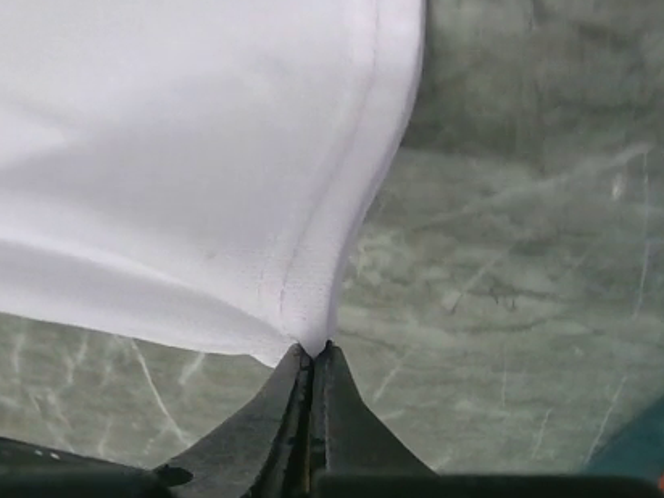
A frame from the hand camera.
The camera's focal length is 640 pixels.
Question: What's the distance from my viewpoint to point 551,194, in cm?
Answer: 18.7cm

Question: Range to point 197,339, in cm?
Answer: 27.2cm

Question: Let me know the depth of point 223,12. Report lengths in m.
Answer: 0.170m

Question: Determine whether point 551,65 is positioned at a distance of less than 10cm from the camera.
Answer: no

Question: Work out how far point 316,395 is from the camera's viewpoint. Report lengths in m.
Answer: 0.109m

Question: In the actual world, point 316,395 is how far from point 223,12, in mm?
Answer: 110mm

